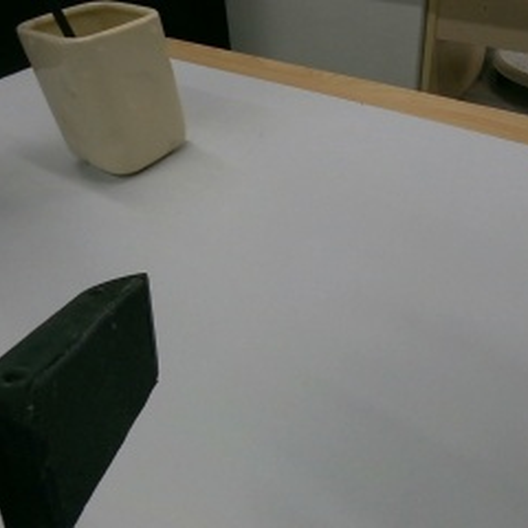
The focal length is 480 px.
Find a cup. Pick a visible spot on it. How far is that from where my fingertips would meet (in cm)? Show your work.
Where the fingertips would meet: at (358, 291), depth ≈ 11.2 cm
Cup: at (104, 89), depth ≈ 33.1 cm
Forward = object depth - fingertip depth = 33.1 - 11.2 = 21.9 cm
Right of the fingertips ≈ -15.9 cm
Down from the fingertips ≈ -12.8 cm
Straight-line distance = √(forward² + right² + down²) = √(21.9² + (-15.9)² + (-12.8)²) = 29.9 cm
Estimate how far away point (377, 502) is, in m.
0.193
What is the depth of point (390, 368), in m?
0.241
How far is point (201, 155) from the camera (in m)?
0.404
